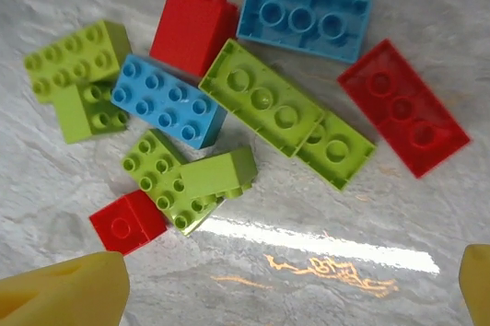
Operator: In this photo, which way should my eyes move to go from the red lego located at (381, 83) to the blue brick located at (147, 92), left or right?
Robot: Left
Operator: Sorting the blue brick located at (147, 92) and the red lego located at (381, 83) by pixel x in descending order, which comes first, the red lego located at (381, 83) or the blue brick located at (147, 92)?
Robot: The red lego
